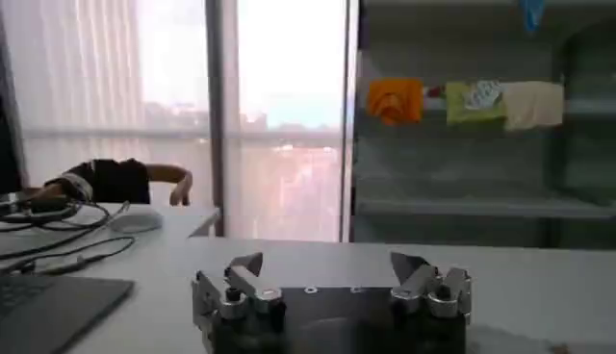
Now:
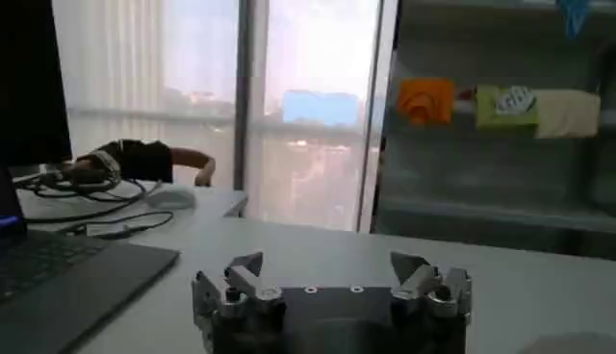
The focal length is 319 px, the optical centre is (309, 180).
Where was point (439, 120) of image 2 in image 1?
[410, 120]
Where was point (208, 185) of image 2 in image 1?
[185, 201]
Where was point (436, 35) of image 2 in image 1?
[403, 34]
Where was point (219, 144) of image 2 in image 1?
[197, 157]
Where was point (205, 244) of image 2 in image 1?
[165, 270]
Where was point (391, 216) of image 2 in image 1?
[369, 217]
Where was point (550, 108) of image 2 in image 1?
[517, 100]
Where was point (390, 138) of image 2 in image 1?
[362, 139]
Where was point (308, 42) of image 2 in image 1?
[278, 49]
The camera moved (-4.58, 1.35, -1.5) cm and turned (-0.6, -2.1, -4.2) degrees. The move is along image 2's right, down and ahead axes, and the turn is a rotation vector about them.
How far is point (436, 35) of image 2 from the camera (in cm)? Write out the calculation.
In image 1: (403, 34)
Lens distortion: small
Without the rotation = (403, 34) rotated by (0.6, 2.1, 4.2) degrees = (427, 36)
Disparity in x = 427 - 436 = -9 px, too small to triangulate
Depth: about 139.1 cm
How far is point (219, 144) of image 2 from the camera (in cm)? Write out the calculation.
In image 1: (197, 157)
Lens distortion: small
Without the rotation = (197, 157) rotated by (0.6, 2.1, 4.2) degrees = (212, 146)
Disparity in x = 212 - 219 = -7 px, too small to triangulate
Depth: about 183.8 cm
